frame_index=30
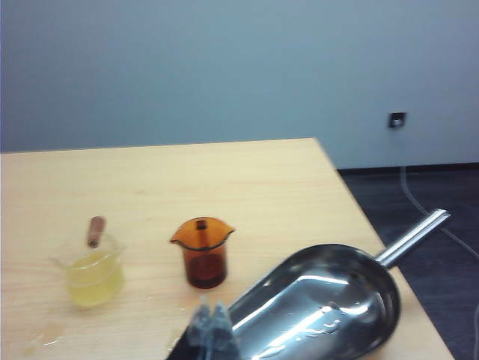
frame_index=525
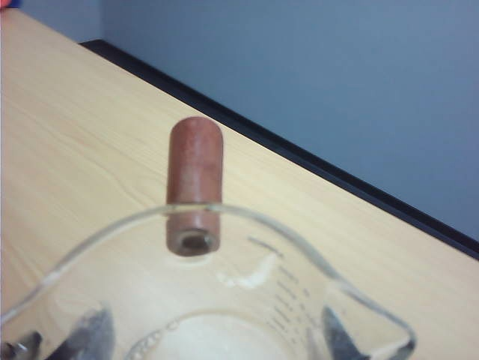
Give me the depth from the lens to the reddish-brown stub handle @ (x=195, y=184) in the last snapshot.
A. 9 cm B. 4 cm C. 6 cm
A. 9 cm
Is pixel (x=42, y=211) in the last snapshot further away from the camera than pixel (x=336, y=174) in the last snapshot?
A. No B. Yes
A. No
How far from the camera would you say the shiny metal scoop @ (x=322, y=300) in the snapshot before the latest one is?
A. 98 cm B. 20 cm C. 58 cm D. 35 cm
D. 35 cm
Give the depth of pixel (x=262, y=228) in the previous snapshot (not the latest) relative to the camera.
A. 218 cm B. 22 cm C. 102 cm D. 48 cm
D. 48 cm
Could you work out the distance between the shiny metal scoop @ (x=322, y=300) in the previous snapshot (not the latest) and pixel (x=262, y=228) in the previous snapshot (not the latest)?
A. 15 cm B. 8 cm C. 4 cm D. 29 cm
A. 15 cm
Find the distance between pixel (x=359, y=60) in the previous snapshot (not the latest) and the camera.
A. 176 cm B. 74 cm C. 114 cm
A. 176 cm
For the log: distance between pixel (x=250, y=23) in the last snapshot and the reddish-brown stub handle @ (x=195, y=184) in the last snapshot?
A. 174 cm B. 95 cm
A. 174 cm
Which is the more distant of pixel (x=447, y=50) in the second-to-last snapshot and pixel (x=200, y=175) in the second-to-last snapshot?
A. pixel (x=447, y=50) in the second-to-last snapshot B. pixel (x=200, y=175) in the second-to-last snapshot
A. pixel (x=447, y=50) in the second-to-last snapshot
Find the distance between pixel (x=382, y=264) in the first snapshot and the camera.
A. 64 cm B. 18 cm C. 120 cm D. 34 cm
D. 34 cm
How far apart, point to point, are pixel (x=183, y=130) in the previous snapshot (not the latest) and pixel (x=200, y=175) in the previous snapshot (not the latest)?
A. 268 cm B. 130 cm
B. 130 cm
